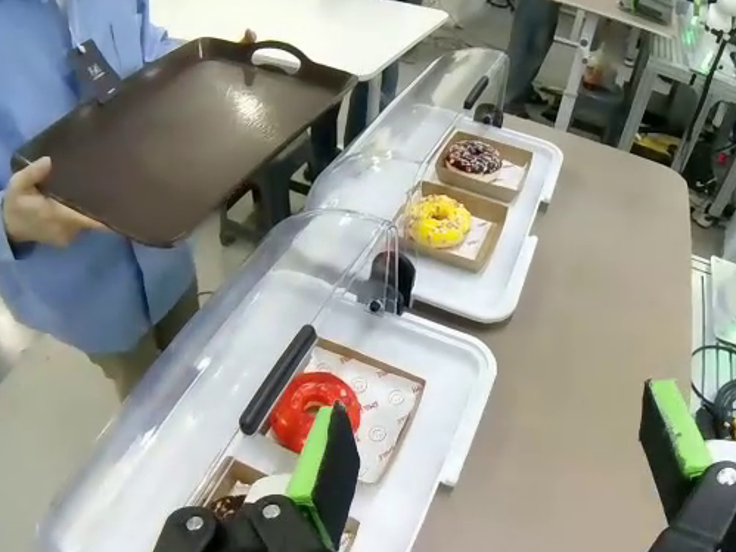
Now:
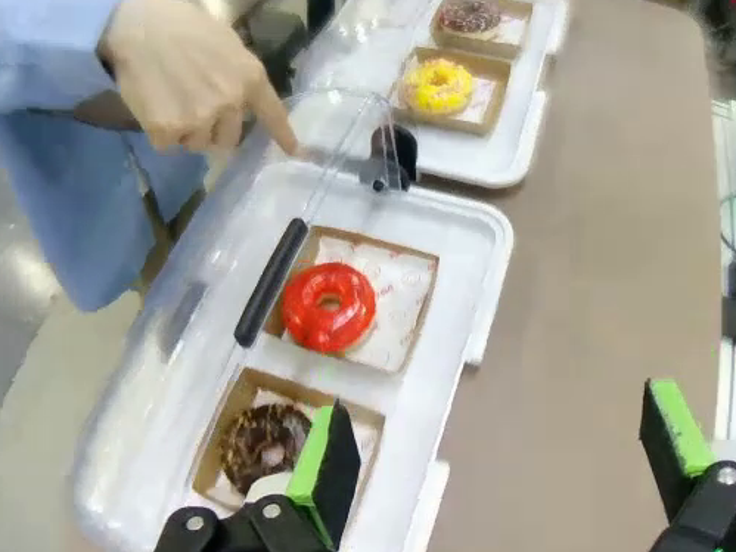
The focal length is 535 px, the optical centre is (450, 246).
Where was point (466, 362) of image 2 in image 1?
[441, 482]
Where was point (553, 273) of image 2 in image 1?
[530, 407]
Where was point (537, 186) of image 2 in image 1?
[522, 324]
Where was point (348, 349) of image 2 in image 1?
hidden
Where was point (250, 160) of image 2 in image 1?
[259, 266]
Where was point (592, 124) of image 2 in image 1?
[578, 271]
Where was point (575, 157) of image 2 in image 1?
[560, 300]
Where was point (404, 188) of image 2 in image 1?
[399, 312]
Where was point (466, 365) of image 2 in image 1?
[441, 485]
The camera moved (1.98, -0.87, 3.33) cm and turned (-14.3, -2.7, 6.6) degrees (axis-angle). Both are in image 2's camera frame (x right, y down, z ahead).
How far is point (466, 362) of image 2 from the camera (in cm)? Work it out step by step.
Match in image 1: (441, 482)
Lens distortion: too large to triangulate
Depth by eye ≈ 48.5 cm
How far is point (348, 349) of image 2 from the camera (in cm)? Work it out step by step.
Match in image 1: hidden, so can't triangulate
Depth by eye ≈ 50.1 cm
